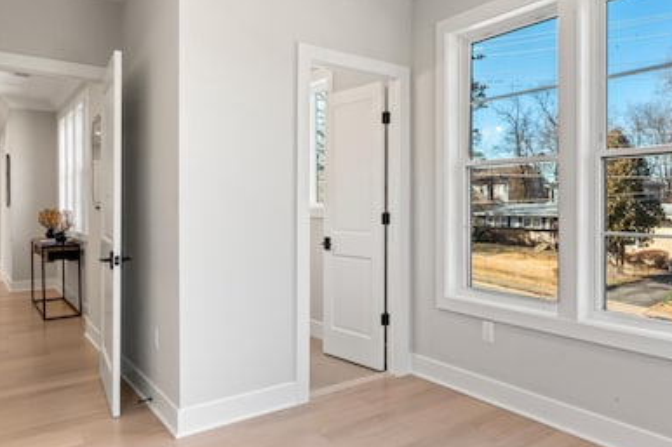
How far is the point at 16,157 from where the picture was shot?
331 inches

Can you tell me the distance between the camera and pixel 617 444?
258 centimetres

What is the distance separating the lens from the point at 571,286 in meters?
2.77

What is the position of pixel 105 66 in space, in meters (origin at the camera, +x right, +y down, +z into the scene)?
(-1.63, -1.14, 4.12)

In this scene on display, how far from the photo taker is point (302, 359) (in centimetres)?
343

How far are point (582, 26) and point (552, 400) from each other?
206cm

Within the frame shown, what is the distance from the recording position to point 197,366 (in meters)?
3.12

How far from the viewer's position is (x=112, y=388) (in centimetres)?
344

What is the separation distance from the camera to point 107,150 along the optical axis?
144 inches

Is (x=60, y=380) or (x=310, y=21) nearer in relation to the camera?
(x=310, y=21)

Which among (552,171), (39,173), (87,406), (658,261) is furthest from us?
(39,173)

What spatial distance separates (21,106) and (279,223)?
6593mm

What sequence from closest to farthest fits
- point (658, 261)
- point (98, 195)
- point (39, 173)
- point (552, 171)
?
point (658, 261), point (552, 171), point (98, 195), point (39, 173)

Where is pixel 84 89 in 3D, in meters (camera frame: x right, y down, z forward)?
(-2.52, -1.39, 5.88)

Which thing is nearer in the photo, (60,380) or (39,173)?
(60,380)

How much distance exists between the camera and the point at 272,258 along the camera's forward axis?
3335 millimetres

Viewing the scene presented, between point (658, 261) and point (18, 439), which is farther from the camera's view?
point (18, 439)

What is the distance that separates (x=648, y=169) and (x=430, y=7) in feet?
6.39

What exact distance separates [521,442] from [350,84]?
2869 millimetres

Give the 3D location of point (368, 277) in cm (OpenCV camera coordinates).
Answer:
(26, 40, 407)

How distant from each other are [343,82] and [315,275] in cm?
176

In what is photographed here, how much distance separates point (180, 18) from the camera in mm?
3001

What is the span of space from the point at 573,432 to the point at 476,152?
181 cm
